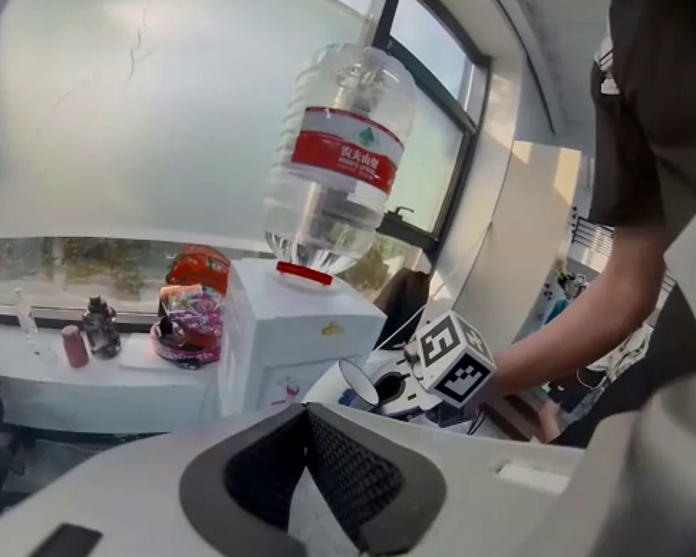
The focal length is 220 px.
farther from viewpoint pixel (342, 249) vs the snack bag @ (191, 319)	snack bag @ (191, 319)
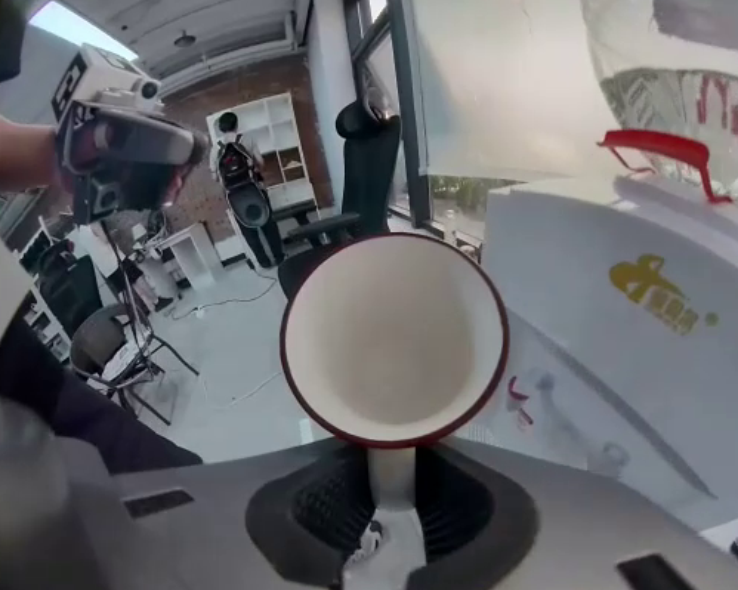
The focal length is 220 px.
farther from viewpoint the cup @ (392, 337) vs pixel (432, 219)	pixel (432, 219)
